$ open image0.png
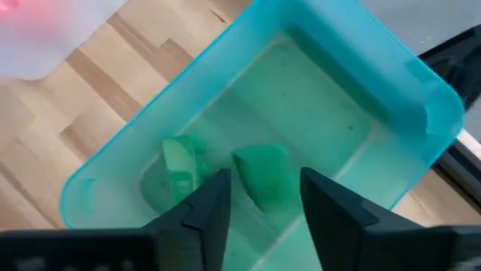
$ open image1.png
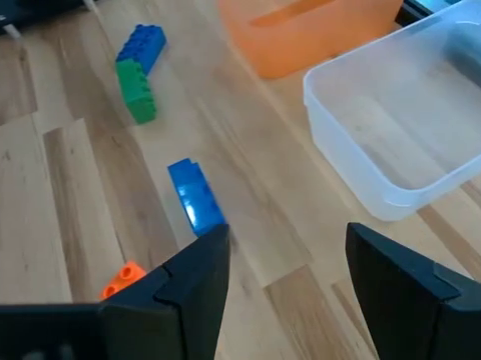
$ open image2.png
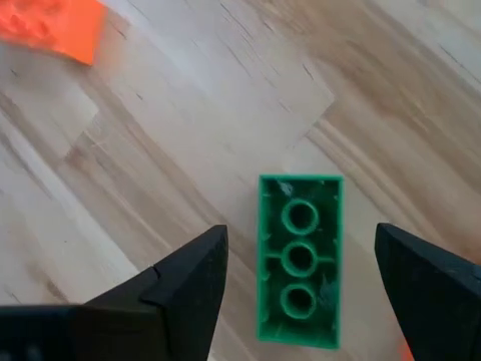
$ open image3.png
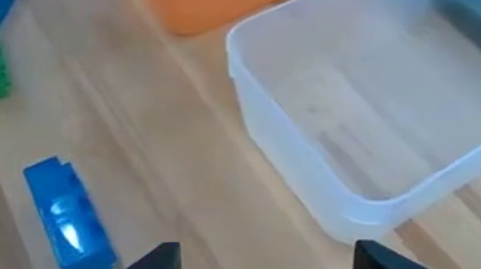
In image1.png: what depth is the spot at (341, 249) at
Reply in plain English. Roughly 240 millimeters.
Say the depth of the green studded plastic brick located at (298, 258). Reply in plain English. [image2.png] Around 125 millimeters.
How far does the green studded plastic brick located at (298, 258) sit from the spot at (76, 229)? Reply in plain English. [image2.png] Roughly 124 millimeters.
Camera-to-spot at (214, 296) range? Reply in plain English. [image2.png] Around 91 millimeters.
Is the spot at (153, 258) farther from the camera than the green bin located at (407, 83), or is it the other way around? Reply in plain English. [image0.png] The green bin located at (407, 83) is farther.
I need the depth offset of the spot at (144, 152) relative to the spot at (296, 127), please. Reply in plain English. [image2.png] Around 25 millimeters deeper.
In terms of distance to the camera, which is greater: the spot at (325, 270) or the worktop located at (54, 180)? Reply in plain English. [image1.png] The worktop located at (54, 180) is deeper.
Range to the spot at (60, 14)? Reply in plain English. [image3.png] Approximately 367 millimeters.
